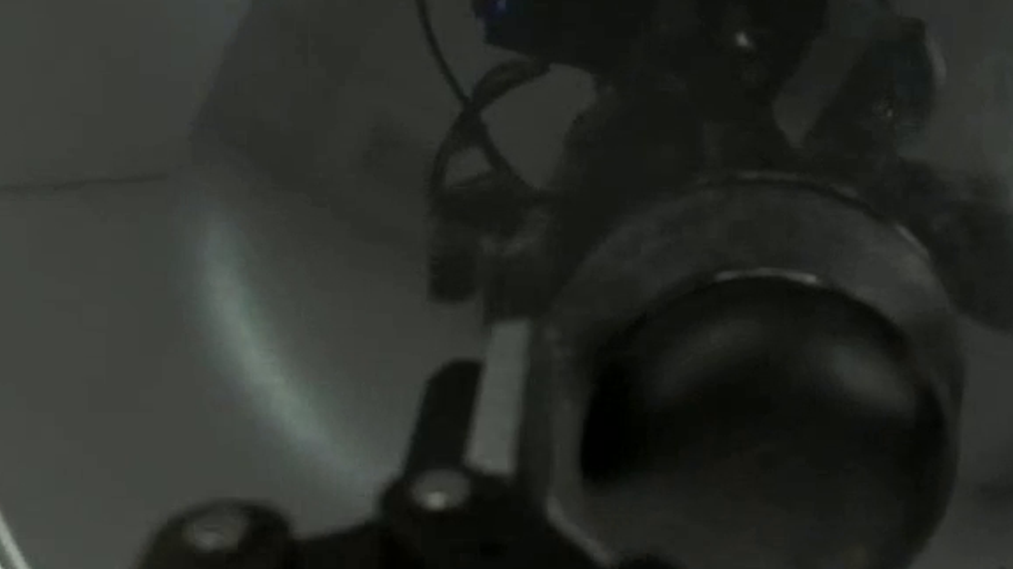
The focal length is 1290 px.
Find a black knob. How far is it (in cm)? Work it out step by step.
Pixel: (761, 439)
Endpoints: (601, 359), (933, 519)
Size in the image = √((933 − 601)² + (519 − 359)²) = 369 px
True size ≈ 4.2 cm
Depth = focal length × true size ÷ size in the image = 1290 × 4.2 ÷ 369 = 14.7 cm
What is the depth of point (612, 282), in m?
0.156
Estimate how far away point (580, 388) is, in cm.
15.1
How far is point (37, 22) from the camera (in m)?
0.182
